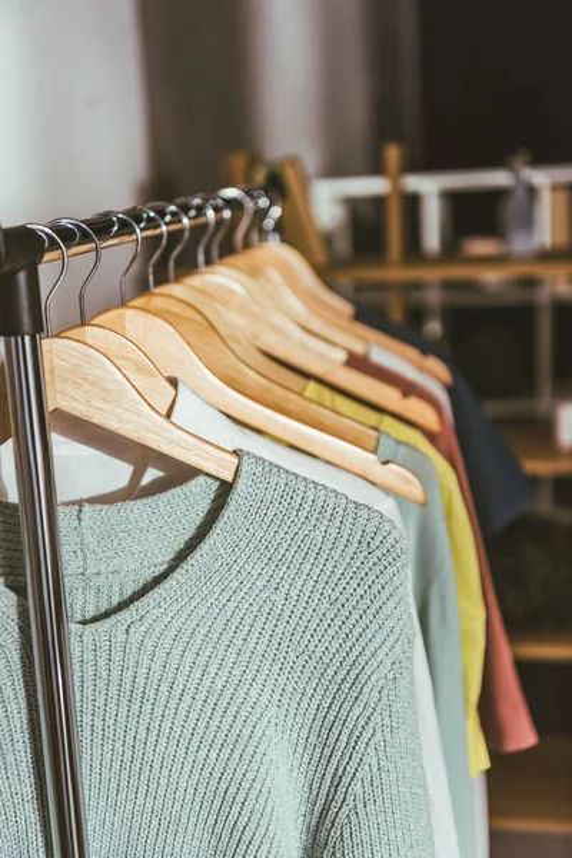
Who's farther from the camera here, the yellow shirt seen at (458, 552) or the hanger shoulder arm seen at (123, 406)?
The yellow shirt.

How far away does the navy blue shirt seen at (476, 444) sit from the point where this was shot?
Around 1.75m.

